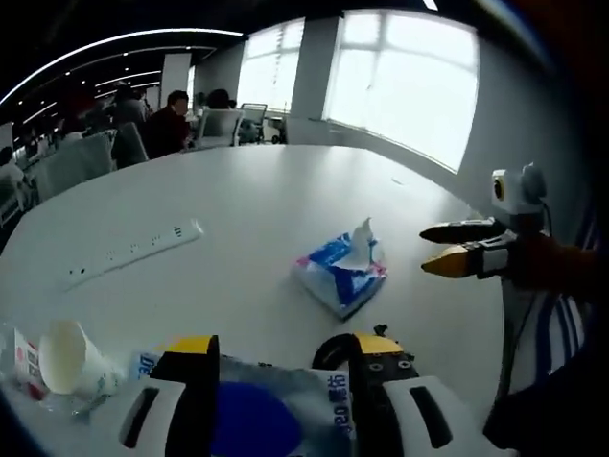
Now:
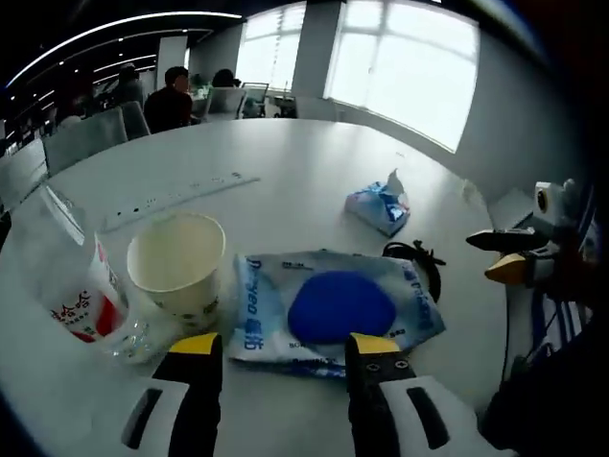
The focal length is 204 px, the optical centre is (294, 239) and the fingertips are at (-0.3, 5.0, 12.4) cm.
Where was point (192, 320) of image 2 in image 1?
[93, 398]
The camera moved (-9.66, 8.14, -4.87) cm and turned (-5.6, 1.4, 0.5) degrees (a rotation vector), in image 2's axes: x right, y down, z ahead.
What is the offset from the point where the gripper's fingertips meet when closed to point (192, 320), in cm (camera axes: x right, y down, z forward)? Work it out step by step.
In image 1: (93, 398)
Lens distortion: too large to triangulate
Estimated depth: about 13.7 cm
Right of the camera: about -8.1 cm
Down from the camera: about 6.3 cm
Offset = (right, down, depth) - fingertips = (-8.1, 6.3, 13.7) - (-0.3, 5.0, 12.4) = (-7.8, 1.3, 1.3) cm
Between the fingers? no
